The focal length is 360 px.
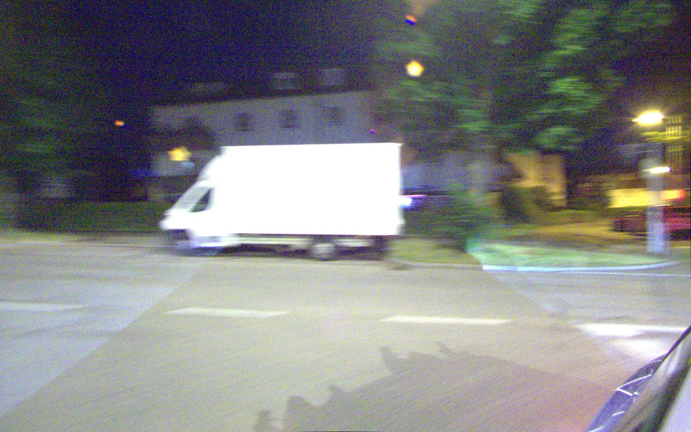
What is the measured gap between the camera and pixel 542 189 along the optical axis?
37.3 m

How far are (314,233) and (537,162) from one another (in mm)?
40812

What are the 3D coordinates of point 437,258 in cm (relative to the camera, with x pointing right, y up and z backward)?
(249, -116, -919)

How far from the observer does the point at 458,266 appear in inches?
347

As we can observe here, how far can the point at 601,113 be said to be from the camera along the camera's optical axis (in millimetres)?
10411

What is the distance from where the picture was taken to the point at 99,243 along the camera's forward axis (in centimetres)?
1238

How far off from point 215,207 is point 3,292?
4.88 m

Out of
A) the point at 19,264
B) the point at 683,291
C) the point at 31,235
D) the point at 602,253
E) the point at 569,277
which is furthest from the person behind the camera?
the point at 31,235

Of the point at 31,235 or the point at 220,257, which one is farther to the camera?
the point at 31,235

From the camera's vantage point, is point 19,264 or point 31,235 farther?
point 31,235

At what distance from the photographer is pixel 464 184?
10.2 m

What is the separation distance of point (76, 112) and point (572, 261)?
1588 centimetres

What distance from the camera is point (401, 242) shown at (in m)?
11.1

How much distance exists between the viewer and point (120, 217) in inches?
640

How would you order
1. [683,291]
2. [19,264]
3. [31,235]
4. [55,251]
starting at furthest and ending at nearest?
[31,235], [55,251], [19,264], [683,291]

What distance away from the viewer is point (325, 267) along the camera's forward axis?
27.5ft

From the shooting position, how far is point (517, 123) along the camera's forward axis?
34.1ft

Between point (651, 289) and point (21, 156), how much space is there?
59.8 ft

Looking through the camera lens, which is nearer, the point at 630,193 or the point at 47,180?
the point at 47,180

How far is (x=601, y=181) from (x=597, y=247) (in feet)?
223

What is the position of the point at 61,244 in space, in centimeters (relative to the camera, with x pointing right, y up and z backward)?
(-938, -107, -1201)

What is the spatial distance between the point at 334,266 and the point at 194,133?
1848 cm

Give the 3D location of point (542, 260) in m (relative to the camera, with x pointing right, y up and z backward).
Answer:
(4.99, -1.15, -8.85)
